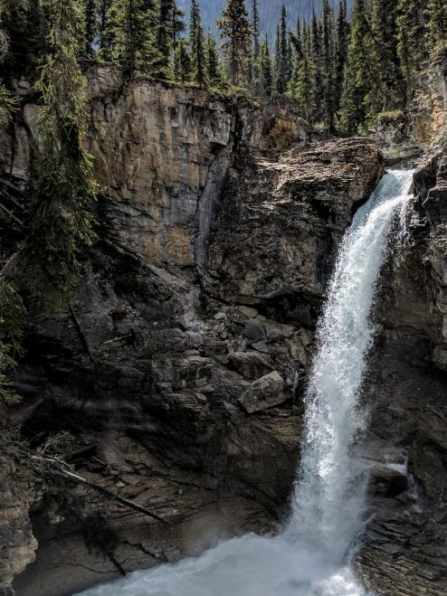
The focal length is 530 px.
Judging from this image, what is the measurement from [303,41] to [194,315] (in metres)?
56.8

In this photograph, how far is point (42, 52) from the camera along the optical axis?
842 inches

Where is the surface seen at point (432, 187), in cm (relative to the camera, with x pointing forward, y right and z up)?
(1684, 701, 369)

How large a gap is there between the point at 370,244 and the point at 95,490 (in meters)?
13.3

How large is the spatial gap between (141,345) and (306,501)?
8.60 metres

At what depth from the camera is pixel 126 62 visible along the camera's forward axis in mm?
24812

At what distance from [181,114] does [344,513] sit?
1795cm

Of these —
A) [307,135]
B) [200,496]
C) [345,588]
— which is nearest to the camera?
[345,588]

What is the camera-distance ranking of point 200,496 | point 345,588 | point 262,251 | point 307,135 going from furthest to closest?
1. point 307,135
2. point 262,251
3. point 200,496
4. point 345,588

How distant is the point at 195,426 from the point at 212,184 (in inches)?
442

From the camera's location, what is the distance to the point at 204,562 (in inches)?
727

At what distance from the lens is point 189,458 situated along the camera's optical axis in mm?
20629

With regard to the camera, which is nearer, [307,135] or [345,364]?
[345,364]

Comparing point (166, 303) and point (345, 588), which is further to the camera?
point (166, 303)

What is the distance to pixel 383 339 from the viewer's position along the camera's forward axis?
20063 mm

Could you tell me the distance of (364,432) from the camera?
19.6 meters

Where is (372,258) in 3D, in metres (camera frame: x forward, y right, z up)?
(20.19, 5.85, 1.58)

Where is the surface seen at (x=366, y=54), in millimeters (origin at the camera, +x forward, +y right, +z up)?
(43064, 12418, 21113)

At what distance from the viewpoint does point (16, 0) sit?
11.8m

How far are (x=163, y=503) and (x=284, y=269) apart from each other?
1041 centimetres

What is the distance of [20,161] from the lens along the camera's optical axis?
21.8 m

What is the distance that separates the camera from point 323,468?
759 inches

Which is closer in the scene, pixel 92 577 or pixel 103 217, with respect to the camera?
pixel 92 577
